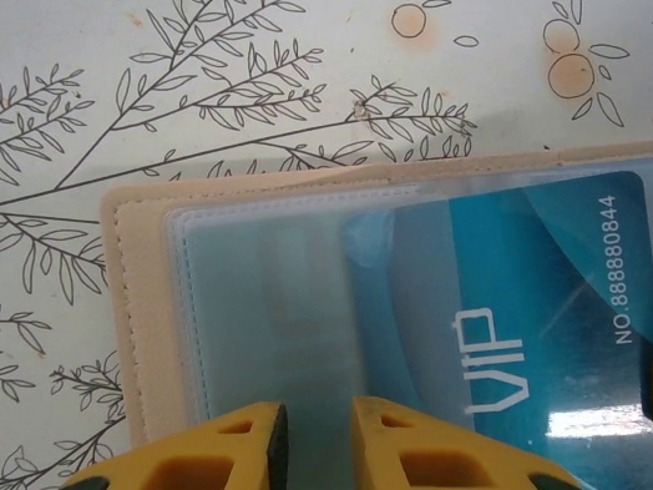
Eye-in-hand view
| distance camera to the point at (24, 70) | 0.10 meters |
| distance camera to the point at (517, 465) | 0.07 meters |
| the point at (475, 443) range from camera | 0.07 meters |
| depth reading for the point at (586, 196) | 0.09 meters |
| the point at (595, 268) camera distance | 0.09 meters |
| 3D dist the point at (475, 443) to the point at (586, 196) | 0.05 meters |
